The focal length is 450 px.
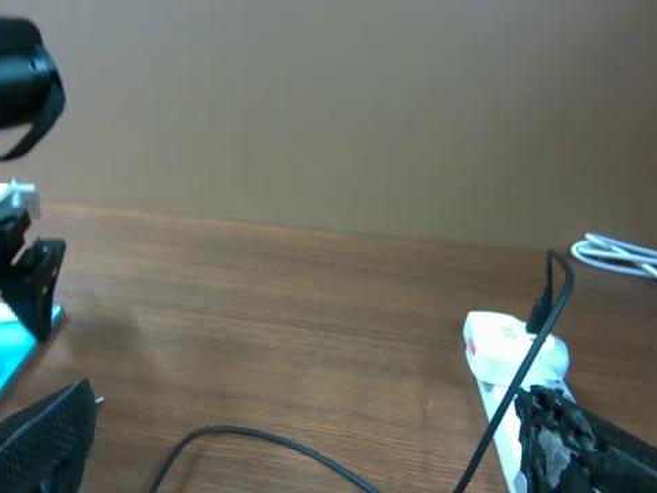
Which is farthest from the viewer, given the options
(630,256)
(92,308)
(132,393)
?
(630,256)

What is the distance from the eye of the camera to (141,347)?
0.38 metres

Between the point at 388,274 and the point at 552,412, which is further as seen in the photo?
the point at 388,274

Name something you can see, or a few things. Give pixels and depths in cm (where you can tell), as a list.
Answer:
- socket (498, 359): 33.5 cm
- black cable (277, 440)

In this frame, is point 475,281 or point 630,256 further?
point 630,256

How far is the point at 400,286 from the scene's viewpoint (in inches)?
20.20

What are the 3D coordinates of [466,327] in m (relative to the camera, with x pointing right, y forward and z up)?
(0.126, 0.415, -0.075)

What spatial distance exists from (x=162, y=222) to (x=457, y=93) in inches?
16.77

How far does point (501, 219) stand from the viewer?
61.5 cm

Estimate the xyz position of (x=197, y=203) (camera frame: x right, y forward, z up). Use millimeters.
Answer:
(-189, 633, 62)

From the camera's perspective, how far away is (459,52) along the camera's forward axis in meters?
0.53

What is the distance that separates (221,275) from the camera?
49.9 centimetres

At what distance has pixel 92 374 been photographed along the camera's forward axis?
0.34 metres

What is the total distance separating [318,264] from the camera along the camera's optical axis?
0.54 m

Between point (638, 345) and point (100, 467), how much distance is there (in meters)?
0.49

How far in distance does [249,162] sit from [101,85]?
0.713 ft

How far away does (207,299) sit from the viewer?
0.45 metres

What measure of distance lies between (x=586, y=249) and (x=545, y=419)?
23.89 inches
